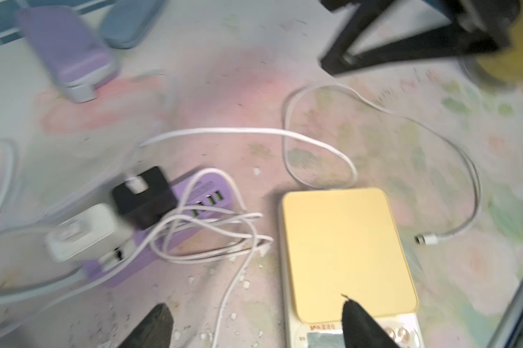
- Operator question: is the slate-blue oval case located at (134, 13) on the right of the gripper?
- no
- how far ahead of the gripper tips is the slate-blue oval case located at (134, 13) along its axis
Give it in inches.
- Close to 14.7 inches.
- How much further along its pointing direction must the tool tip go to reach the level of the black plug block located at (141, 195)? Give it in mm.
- Close to 114 millimeters.
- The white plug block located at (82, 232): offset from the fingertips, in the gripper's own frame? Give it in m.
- The gripper should go 0.132 meters left, 0.037 meters down and 0.082 meters forward.
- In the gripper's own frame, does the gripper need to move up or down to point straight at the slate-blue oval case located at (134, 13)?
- It's up in the gripper's frame.
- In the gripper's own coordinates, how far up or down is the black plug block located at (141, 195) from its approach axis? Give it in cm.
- In the gripper's own frame, the vertical correction needed to align with the black plug block located at (141, 195) is 2.6 centimeters down.
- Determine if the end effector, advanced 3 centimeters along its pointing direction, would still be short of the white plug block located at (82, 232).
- yes
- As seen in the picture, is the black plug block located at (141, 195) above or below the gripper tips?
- In the picture, the black plug block located at (141, 195) is above the gripper tips.
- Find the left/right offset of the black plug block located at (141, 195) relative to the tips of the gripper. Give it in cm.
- That's 9.8 centimeters left.
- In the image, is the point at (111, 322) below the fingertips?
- Yes.
